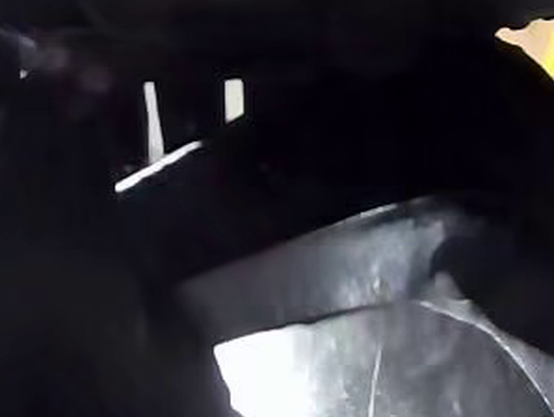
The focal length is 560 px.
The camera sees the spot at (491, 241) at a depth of 8.3 cm.
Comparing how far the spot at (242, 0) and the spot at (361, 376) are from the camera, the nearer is the spot at (242, 0).
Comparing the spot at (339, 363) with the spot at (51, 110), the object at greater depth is the spot at (339, 363).
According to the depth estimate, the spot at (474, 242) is 8.4 cm from the camera.
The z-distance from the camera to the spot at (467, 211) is 8.5 cm.
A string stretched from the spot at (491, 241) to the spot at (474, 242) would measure 0.2 cm.
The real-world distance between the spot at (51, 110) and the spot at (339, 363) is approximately 5.7 cm.
